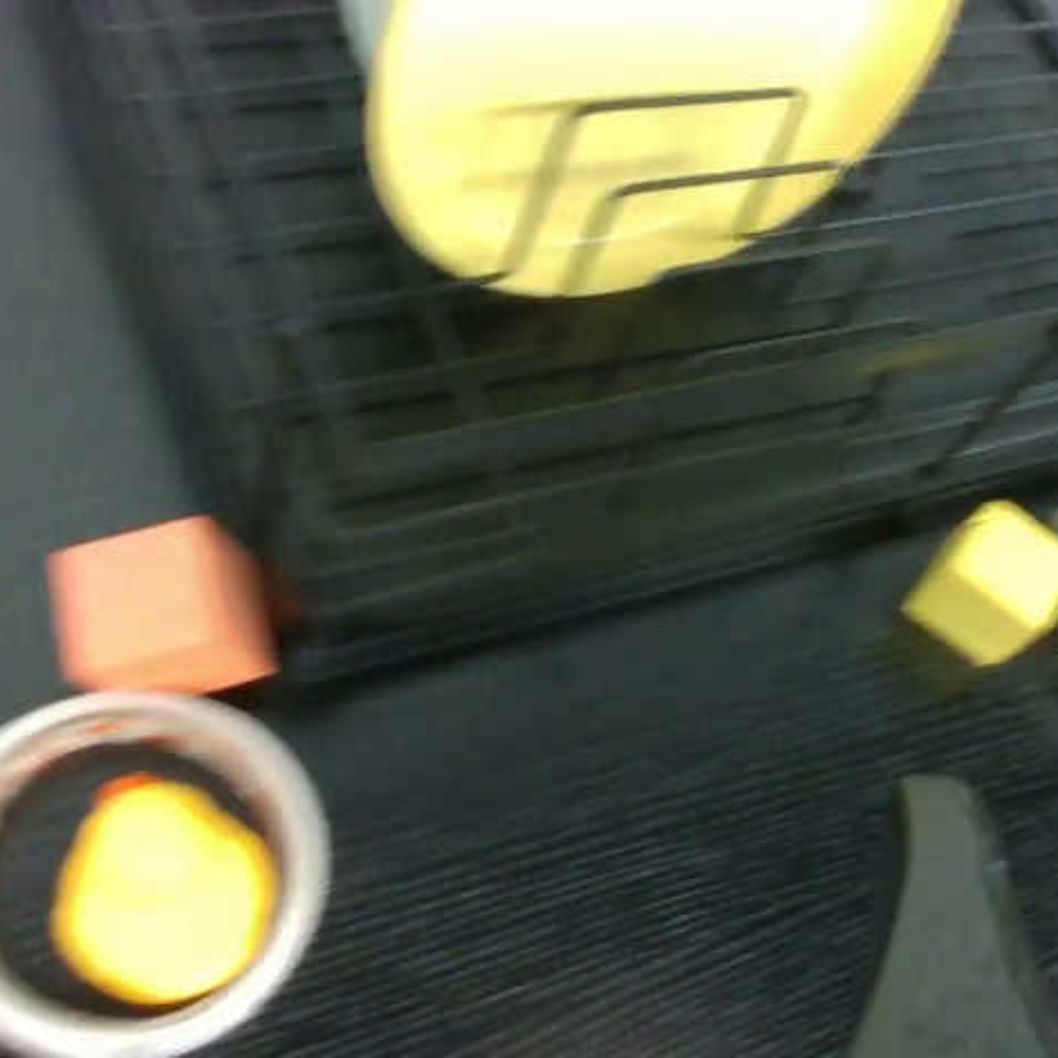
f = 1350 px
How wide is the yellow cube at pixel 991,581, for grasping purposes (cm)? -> Around 4.7 cm, I'd say.
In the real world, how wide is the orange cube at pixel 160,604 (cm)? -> Roughly 5.8 cm.
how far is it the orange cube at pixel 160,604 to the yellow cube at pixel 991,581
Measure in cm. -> I get 26.8 cm.
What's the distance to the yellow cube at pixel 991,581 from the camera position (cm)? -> I'd estimate 46.9 cm.
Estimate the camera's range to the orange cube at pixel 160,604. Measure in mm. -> Close to 359 mm.
